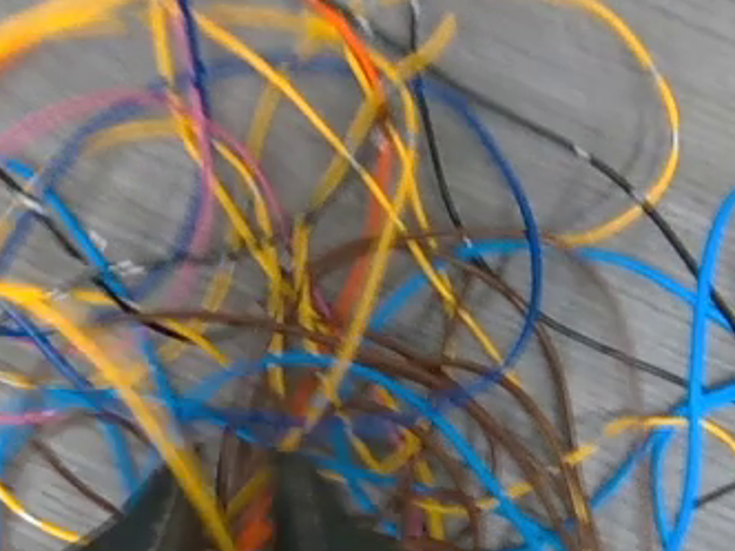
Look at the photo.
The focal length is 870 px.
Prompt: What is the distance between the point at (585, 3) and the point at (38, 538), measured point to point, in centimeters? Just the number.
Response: 15.9

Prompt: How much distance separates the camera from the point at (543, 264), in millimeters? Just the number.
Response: 183

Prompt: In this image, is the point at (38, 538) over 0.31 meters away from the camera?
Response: No.

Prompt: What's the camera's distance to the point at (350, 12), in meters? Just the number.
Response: 0.180

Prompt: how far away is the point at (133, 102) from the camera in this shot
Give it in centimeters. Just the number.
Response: 17.9

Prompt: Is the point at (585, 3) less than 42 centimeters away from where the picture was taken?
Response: Yes.

